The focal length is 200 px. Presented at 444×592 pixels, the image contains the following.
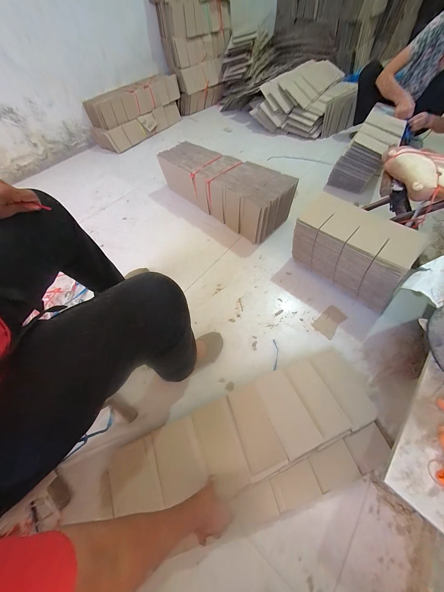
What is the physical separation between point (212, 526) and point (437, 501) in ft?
1.287

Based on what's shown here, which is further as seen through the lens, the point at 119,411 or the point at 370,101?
the point at 370,101

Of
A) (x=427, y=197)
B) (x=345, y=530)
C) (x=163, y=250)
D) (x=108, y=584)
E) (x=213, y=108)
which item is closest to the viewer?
(x=108, y=584)

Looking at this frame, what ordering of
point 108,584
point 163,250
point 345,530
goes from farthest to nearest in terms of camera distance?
point 163,250 > point 345,530 > point 108,584

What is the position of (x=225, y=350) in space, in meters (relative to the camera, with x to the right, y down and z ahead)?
(0.013, 0.191, 0.712)

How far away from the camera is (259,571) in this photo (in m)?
0.444

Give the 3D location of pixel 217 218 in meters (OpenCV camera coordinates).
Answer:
(-0.024, -0.419, 1.096)

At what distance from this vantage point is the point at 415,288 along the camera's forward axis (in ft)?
1.799

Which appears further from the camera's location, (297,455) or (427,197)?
(427,197)

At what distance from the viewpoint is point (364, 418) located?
0.555 metres

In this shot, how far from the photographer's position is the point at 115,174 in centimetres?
132.1

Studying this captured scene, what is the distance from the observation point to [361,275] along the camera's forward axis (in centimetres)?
66.5

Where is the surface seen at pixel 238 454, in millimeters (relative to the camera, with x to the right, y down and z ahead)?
(41, 403, 512)

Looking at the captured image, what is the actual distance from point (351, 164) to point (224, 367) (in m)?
1.174

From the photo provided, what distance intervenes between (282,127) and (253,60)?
0.551 meters

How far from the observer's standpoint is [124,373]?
0.341 meters

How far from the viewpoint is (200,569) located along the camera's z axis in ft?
1.471

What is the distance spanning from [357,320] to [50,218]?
0.964 meters

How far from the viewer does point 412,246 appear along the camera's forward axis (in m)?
0.626

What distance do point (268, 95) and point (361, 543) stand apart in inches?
82.28

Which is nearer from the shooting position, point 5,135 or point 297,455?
point 297,455

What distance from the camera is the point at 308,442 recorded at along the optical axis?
506 mm

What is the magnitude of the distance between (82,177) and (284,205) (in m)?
1.250
